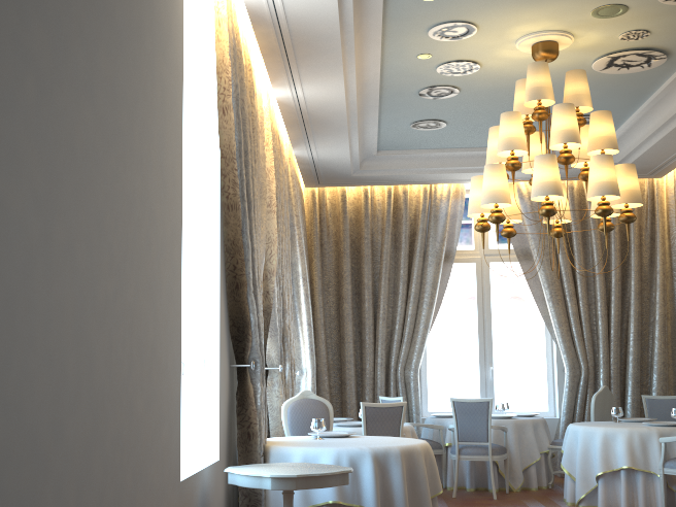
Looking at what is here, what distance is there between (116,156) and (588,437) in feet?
23.3

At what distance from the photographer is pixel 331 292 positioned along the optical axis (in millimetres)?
13191

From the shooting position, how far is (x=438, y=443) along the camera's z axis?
11246 millimetres

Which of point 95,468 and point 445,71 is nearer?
point 95,468

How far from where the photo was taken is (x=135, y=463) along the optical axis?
410 cm

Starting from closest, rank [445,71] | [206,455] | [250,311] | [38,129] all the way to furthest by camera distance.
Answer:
1. [38,129]
2. [206,455]
3. [250,311]
4. [445,71]

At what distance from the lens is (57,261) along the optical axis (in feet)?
10.2

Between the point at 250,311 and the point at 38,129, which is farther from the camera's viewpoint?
the point at 250,311

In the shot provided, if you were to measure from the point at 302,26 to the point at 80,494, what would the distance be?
471 centimetres

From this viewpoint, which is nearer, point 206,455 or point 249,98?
point 206,455

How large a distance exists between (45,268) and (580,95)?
20.3ft

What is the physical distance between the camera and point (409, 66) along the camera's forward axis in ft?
29.3

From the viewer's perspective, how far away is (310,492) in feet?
22.0

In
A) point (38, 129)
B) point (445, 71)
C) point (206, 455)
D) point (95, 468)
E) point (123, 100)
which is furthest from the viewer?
point (445, 71)

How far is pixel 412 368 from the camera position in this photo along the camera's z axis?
12.6 metres

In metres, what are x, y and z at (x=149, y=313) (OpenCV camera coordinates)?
(-0.93, 0.30, 4.44)

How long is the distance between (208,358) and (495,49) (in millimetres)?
4060

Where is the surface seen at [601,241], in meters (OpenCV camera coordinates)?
(3.63, -0.16, 12.97)

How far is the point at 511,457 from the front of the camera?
10992 mm

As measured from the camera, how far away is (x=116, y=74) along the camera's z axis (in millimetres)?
3923

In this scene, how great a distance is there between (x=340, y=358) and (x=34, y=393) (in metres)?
10.3

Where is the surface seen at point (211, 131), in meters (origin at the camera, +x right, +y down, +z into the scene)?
(-0.94, -0.91, 6.77)

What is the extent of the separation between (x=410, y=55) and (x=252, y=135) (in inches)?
76.3
